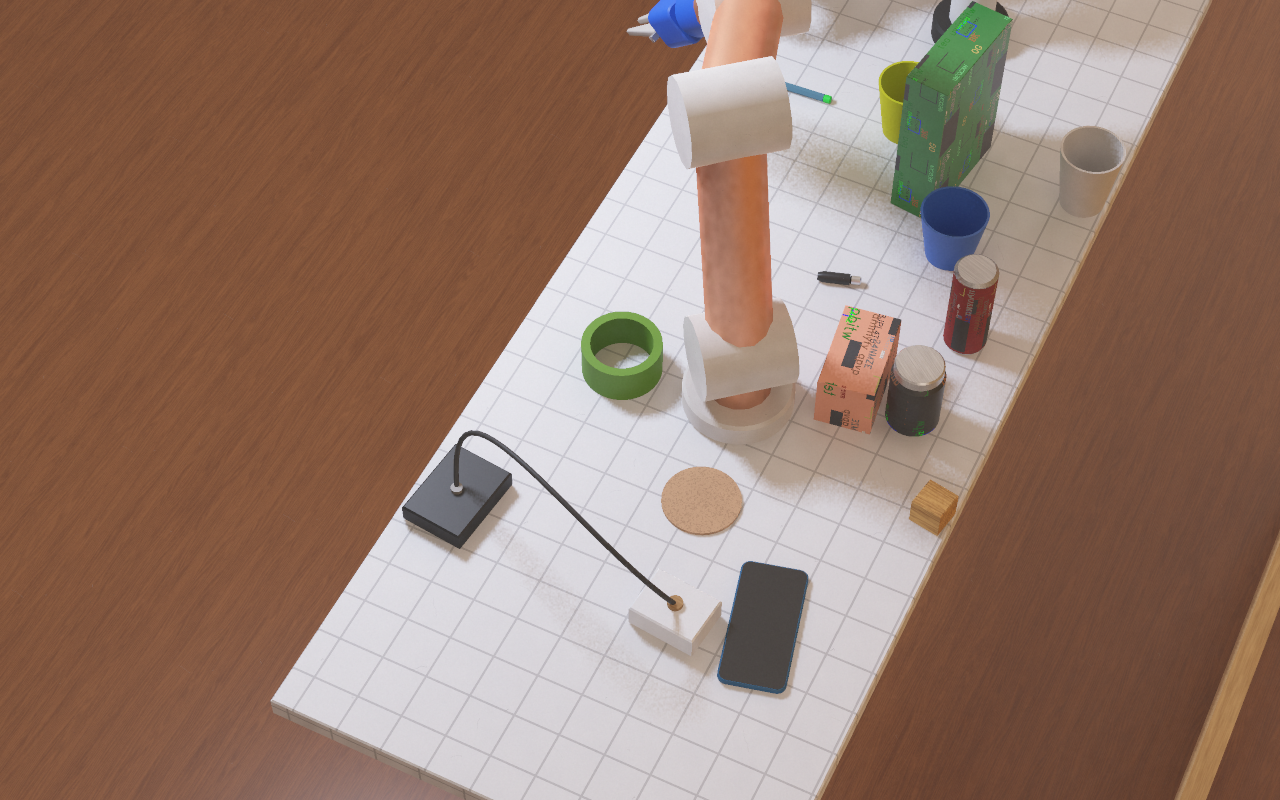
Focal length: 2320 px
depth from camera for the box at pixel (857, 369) About 8.9 ft.
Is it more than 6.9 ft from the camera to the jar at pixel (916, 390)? Yes.
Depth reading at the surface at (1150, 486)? About 12.6 ft.
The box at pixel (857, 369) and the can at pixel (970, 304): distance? About 0.5 ft.
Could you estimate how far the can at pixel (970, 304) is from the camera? About 9.0 ft.
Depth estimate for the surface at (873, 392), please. About 8.8 ft.
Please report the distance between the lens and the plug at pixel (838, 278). About 9.4 ft.
